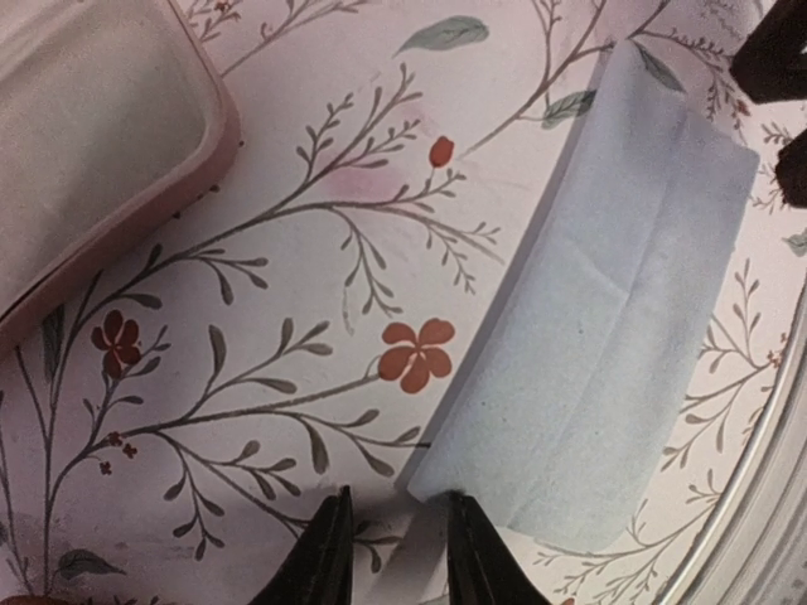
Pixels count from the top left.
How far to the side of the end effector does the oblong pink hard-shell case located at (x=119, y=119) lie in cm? 7.2 left
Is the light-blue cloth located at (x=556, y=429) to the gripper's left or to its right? right
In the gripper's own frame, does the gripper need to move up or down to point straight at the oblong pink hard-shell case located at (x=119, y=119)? up
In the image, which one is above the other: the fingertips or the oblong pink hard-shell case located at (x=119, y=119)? the oblong pink hard-shell case located at (x=119, y=119)
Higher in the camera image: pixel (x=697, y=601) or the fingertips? the fingertips
